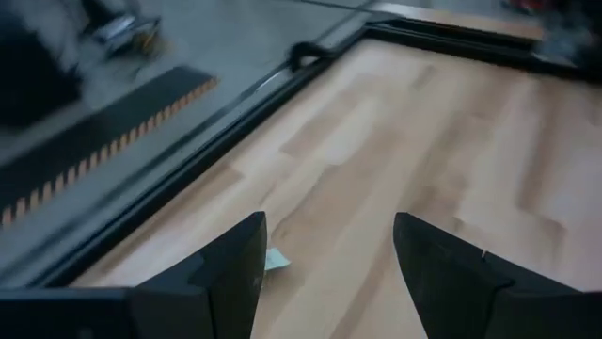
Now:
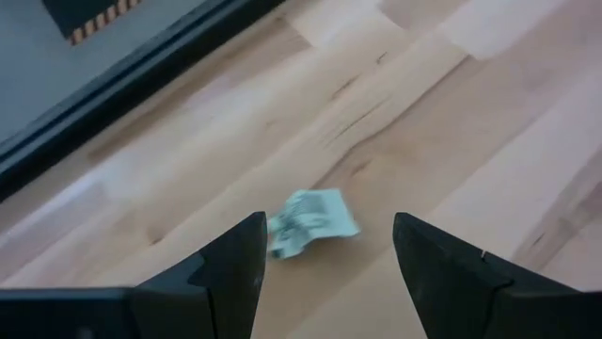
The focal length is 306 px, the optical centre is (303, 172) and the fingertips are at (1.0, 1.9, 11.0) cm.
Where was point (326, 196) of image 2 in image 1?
[268, 251]
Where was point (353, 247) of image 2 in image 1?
[284, 278]
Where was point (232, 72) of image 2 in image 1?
[198, 198]
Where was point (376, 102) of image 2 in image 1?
[283, 200]
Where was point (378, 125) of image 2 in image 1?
[289, 210]
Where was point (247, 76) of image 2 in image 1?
[208, 199]
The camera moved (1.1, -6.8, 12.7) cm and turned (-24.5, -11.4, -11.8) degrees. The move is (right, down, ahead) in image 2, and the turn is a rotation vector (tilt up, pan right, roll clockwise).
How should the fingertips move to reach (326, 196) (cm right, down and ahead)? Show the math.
Same point in image 1: (268, 251)
Lens distortion: small
Without the rotation = (268, 251) rotated by (24.5, 11.4, 11.8) degrees = (328, 116)
Shift in y = 116 - 196 = -80 px
Pixels from centre = 116 - 172 = -56 px
Depth = (focal length * move down - pixels from centre * move ahead) / shift = (306 * (-6.8) - (-56) * 12.7) / (-80) = (-2080.8 - (-711.2)) / (-80) = -1369.6 / (-80) = 17.1 cm
Right of the camera = (x - centre x) * depth / focal length = (326 - 303) * 17.1 / 306 = 1.3 cm
Down from the camera = (y - centre y) * depth / focal length = (196 - 172) * 17.1 / 306 = 1.3 cm
Offset = (right, down, depth) - fingertips = (1.3, 1.3, 17.1) - (1.0, 1.9, 11.0) = (0.3, -0.6, 6.1) cm
Is that point where the fingertips would close? no
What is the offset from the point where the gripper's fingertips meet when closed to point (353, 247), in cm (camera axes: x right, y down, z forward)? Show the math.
Same point in image 1: (284, 278)
Lens distortion: small
Without the rotation = (284, 278) rotated by (24.5, 11.4, 11.8) degrees = (338, 144)
Shift in y = 144 - 247 = -103 px
Pixels from centre = 144 - 172 = -28 px
Depth = (focal length * move down - pixels from centre * move ahead) / shift = (306 * (-6.8) - (-28) * 12.7) / (-103) = (-2080.8 - (-355.6)) / (-103) = -1725.2 / (-103) = 16.7 cm
Right of the camera = (x - centre x) * depth / focal length = (353 - 303) * 16.7 / 306 = 2.7 cm
Down from the camera = (y - centre y) * depth / focal length = (247 - 172) * 16.7 / 306 = 4.1 cm
Offset = (right, down, depth) - fingertips = (2.7, 4.1, 16.7) - (1.0, 1.9, 11.0) = (1.7, 2.2, 5.7) cm
Is that point where the fingertips would close? no
